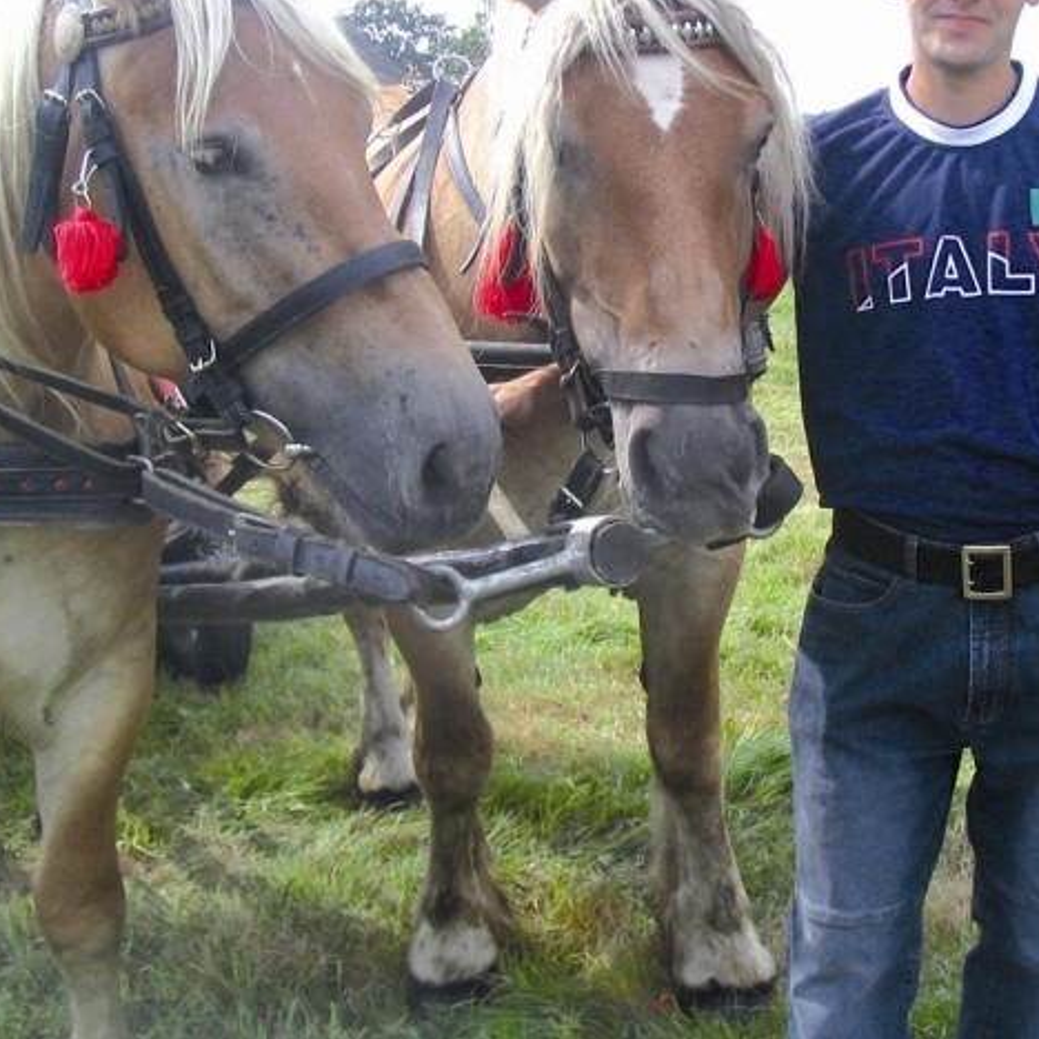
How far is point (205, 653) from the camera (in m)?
4.457
